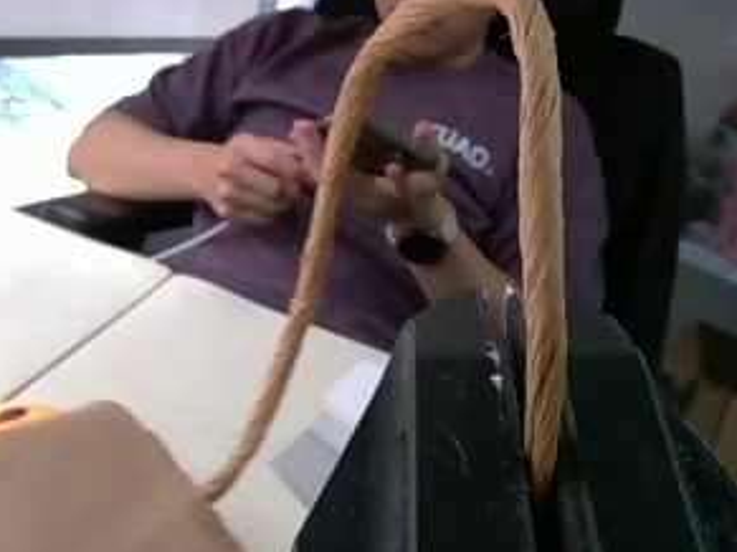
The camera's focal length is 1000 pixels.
Q: Which lies at the greater depth: the seated person at <282, 89> or the spot at pixel <416, 365>?
A: The seated person at <282, 89>.
Q: Could you check if the spot at pixel <325, 515> is closer to the camera than 0.05 m? Yes or no?
A: No.
Q: Find the depth of the spot at pixel <566, 505>.
A: 0.066 m.
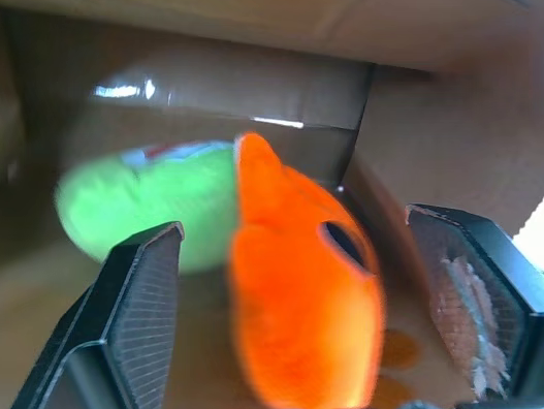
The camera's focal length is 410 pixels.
Q: Which lies at the greater depth: the spot at pixel <331, 101> or the green plush toy at <152, 209>?
A: The spot at pixel <331, 101>.
Q: Could you check if the spot at pixel <302, 341> is closer to the camera than 0.2 m? Yes or no?
A: Yes.
Q: Find the depth of the spot at pixel <164, 324>.
A: 0.085 m.
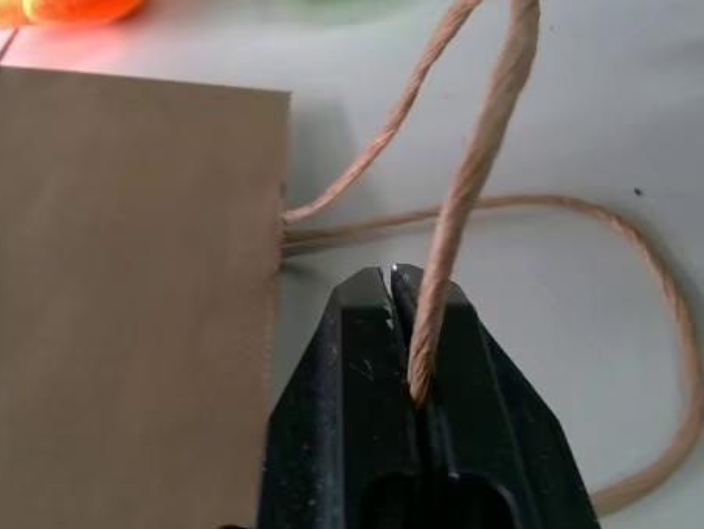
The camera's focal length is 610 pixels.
Q: Which lies at the greater depth: the spot at pixel <298, 256> or the spot at pixel <27, 14>?
A: The spot at pixel <27, 14>.
Q: Could you check if the spot at pixel <351, 250> is closer to the camera than 0.11 m? Yes or no?
A: No.
Q: Find the depth of the spot at pixel <292, 22>.
A: 0.237 m.
